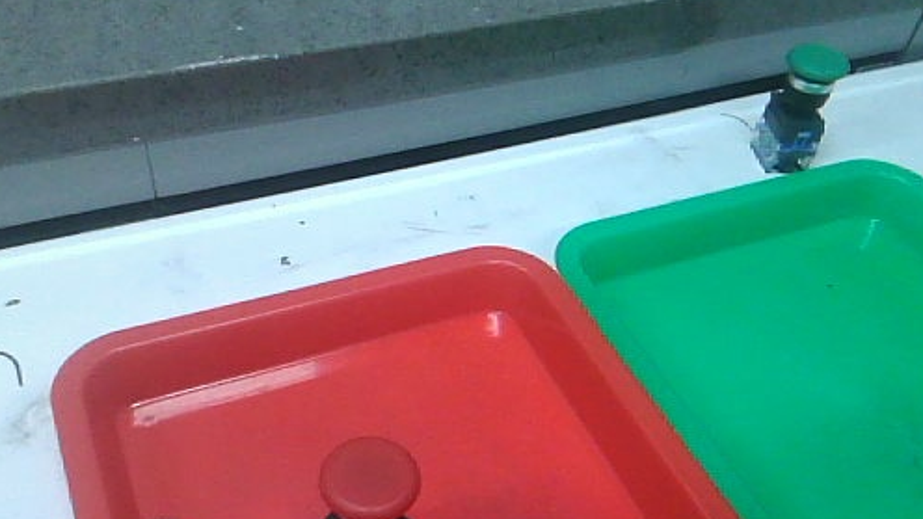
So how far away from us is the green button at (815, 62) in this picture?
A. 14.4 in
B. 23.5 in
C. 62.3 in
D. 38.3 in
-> B. 23.5 in
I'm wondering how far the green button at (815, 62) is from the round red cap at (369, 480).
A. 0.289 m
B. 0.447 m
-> B. 0.447 m
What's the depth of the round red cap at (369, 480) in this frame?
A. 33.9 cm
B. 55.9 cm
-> A. 33.9 cm
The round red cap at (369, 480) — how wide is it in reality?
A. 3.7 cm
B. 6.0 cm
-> A. 3.7 cm
